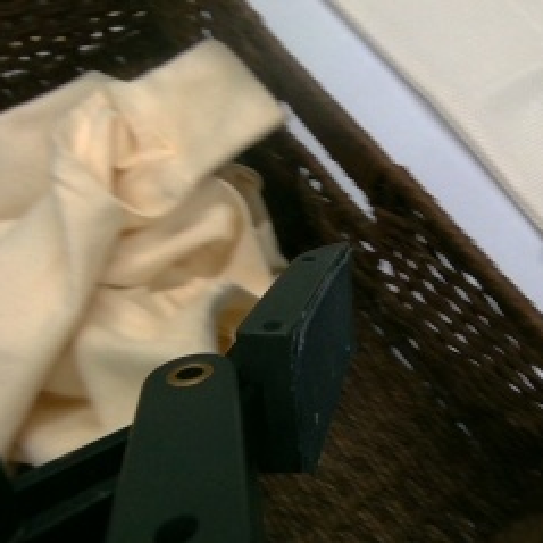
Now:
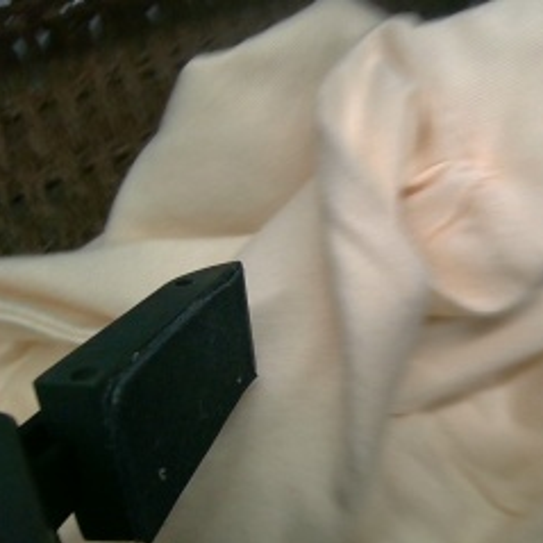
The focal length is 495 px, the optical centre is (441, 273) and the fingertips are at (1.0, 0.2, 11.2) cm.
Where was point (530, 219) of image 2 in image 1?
[182, 168]
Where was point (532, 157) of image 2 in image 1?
[191, 141]
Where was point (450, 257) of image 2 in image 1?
[141, 196]
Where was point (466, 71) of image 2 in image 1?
[152, 102]
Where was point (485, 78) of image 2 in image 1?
[164, 104]
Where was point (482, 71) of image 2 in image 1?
[162, 101]
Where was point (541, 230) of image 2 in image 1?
[186, 172]
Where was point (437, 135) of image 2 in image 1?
[138, 138]
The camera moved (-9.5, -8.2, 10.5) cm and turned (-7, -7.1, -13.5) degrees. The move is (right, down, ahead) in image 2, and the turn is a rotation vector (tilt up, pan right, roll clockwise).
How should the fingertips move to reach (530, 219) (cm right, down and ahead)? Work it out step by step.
Same point in image 1: (182, 168)
Lens distortion: small
With the camera's turn undone = (182, 168) rotated by (7, 7.1, 13.5) degrees = (284, 60)
Parallax in x = 284 - 530 = -246 px
Pixels from centre = 284 - 441 = -157 px
Depth = (focal length * move right - pixels from centre * move ahead) / parallax = (495 * (-9.5) - (-157) * 10.5) / (-246) = (-4702.5 - (-1648.5)) / (-246) = -3054 / (-246) = 12.4 cm
Right of the camera = (x - centre x) * depth / focal length = (530 - 441) * 12.4 / 495 = 2.2 cm
Down from the camera = (y - centre y) * depth / focal length = (219 - 273) * 12.4 / 495 = -1.4 cm
From the fingertips = (right, down, depth) - fingertips = (2.2, -1.4, 12.4) - (1.0, 0.2, 11.2) = (1.2, -1.6, 1.2) cm
Is that point where the fingertips would close? no
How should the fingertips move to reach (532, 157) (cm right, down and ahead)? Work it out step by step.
Same point in image 1: (191, 141)
Lens distortion: small
With the camera's turn undone = (191, 141) rotated by (7, 7.1, 13.5) degrees = (297, 34)
Parallax in x = 297 - 532 = -235 px
Pixels from centre = 297 - 441 = -144 px
Depth = (focal length * move right - pixels from centre * move ahead) / parallax = (495 * (-9.5) - (-144) * 10.5) / (-235) = (-4702.5 - (-1512)) / (-235) = -3190.5 / (-235) = 13.6 cm
Right of the camera = (x - centre x) * depth / focal length = (532 - 441) * 13.6 / 495 = 2.5 cm
Down from the camera = (y - centre y) * depth / focal length = (157 - 273) * 13.6 / 495 = -3.2 cm
From the fingertips = (right, down, depth) - fingertips = (2.5, -3.2, 13.6) - (1.0, 0.2, 11.2) = (1.5, -3.4, 2.4) cm
Is that point where the fingertips would close? no
